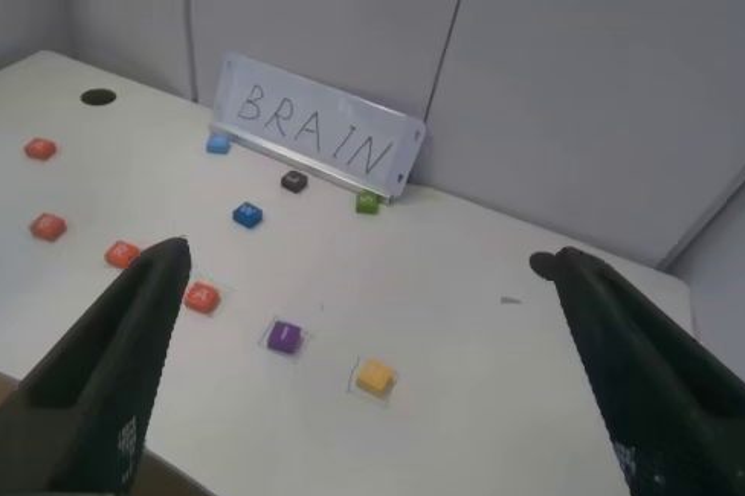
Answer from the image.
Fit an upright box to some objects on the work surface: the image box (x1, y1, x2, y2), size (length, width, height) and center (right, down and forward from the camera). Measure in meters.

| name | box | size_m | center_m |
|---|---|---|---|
| purple cube | [267, 320, 301, 354] | [0.033, 0.031, 0.017] | [-0.099, 0.104, 0.553] |

